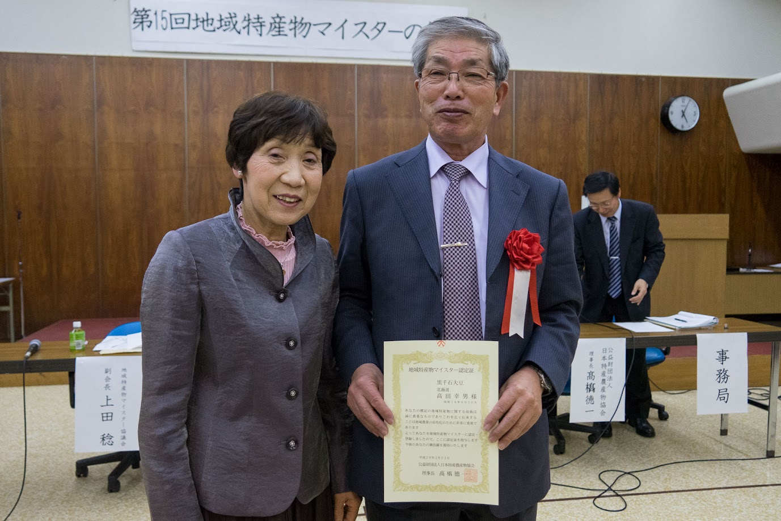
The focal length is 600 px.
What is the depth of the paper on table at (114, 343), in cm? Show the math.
Edge pixels: (93, 348), (142, 345)
Real size: about 23.8 cm
Size in the image = sqrt((142 - 93)^2 + (348 - 345)^2) = 49 px
Depth = focal length * real size / size in the image = 600 * 23.8 / 49 = 291.4 cm
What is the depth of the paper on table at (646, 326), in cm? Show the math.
Edge pixels: (612, 322), (673, 330)
Real size: about 35.1 cm
Size in the image = sqrt((673 - 612)^2 + (330 - 322)^2) = 62 px
Depth = focal length * real size / size in the image = 600 * 35.1 / 62 = 339.7 cm
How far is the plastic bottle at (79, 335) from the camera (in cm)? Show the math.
Edge pixels: (78, 320), (78, 350)
Real size: about 14.4 cm
Size in the image = 350 - 320 = 30 px
Depth = focal length * real size / size in the image = 600 * 14.4 / 30 = 288.0 cm
